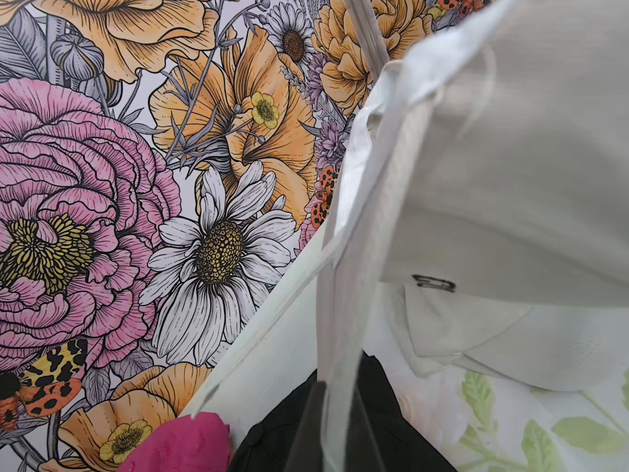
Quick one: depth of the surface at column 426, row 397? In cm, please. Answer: ~35.6 cm
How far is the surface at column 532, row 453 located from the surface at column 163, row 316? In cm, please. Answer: ~49.2 cm
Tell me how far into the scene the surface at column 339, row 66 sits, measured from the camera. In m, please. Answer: ~0.696 m
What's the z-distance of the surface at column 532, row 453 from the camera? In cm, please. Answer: ~27.8 cm
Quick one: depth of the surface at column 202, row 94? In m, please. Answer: ~0.506 m
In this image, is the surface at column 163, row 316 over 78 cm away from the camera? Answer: No
